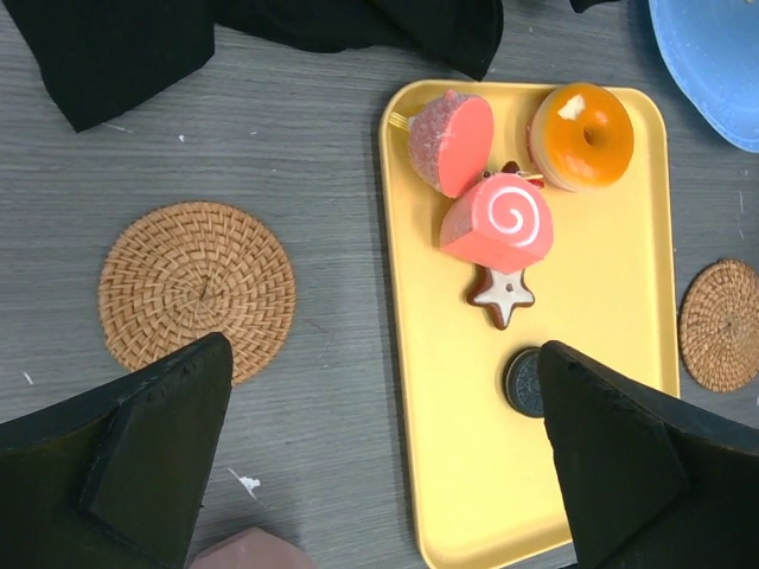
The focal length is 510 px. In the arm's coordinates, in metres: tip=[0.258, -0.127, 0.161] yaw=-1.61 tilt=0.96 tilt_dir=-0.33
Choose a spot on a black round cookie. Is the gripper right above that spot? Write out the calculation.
Black round cookie: at (521, 385)
Where the gripper would land: (286, 326)
Gap right in the picture ≈ 0.149 m
Gap up in the picture ≈ -0.039 m
Picture right, in the arm's axes = (cos(yaw), sin(yaw)) = (cos(-1.61), sin(-1.61)) = (-0.039, -0.999)
Picture up, in the arm's axes = (-sin(yaw), cos(yaw)) = (0.999, -0.039)
Move = gap right × picture right + gap up × picture up = 0.149 × (-0.039, -0.999) + (-0.039) × (0.999, -0.039) = (-0.045, -0.147) m
New position = tip + move = (0.258, -0.127) + (-0.045, -0.147) = (0.213, -0.274) m
Distance to move = √((-0.045)² + (-0.147)²) = 0.154 m
Lined up (within 0.02 m)? 0.154 ≥ 0.02, so no
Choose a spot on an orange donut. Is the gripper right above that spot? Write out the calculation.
Orange donut: at (580, 129)
Where the gripper would land: (286, 326)
Gap right in the picture ≈ 0.169 m
Gap up in the picture ≈ 0.120 m
Picture right, in the arm's axes = (cos(yaw), sin(yaw)) = (cos(-1.61), sin(-1.61)) = (-0.039, -0.999)
Picture up, in the arm's axes = (-sin(yaw), cos(yaw)) = (0.999, -0.039)
Move = gap right × picture right + gap up × picture up = 0.169 × (-0.039, -0.999) + 0.120 × (0.999, -0.039) = (0.113, -0.174) m
New position = tip + move = (0.258, -0.127) + (0.113, -0.174) = (0.371, -0.301) m
Distance to move = √(0.113² + (-0.174)²) = 0.207 m
Lined up (within 0.02 m)? 0.207 ≥ 0.02, so no
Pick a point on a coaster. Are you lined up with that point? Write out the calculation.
Coaster: at (196, 275)
Where the gripper would land: (286, 326)
Gap right in the picture ≈ -0.047 m
Gap up in the picture ≈ 0.027 m
Picture right, in the arm's axes = (cos(yaw), sin(yaw)) = (cos(-1.61), sin(-1.61)) = (-0.039, -0.999)
Picture up, in the arm's axes = (-sin(yaw), cos(yaw)) = (0.999, -0.039)
Move = gap right × picture right + gap up × picture up = -0.047 × (-0.039, -0.999) + 0.027 × (0.999, -0.039) = (0.029, 0.046) m
New position = tip + move = (0.258, -0.127) + (0.029, 0.046) = (0.287, -0.081) m
Distance to move = √(0.029² + 0.046²) = 0.054 m
Lined up (within 0.02 m)? 0.054 ≥ 0.02, so no
